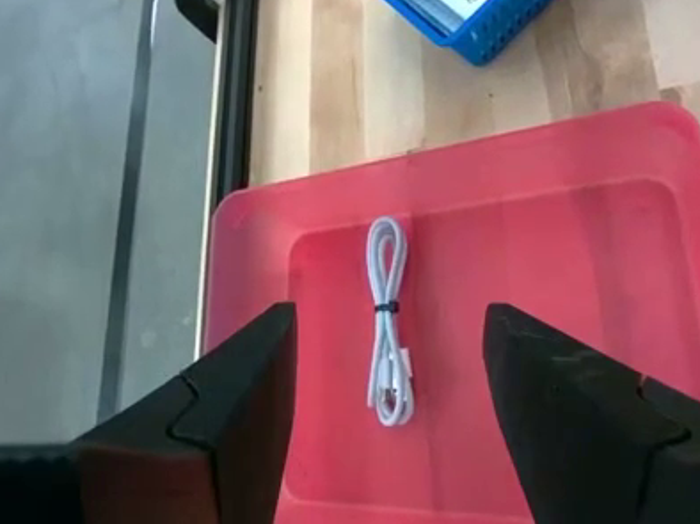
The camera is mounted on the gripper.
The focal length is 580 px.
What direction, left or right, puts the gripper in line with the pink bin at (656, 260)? Pretty sure it's right.
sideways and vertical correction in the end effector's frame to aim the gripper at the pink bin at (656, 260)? The gripper should go 14.6 centimetres right and 5.7 centimetres down.
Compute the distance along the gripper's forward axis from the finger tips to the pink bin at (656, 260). 16.5 centimetres along the approach axis.
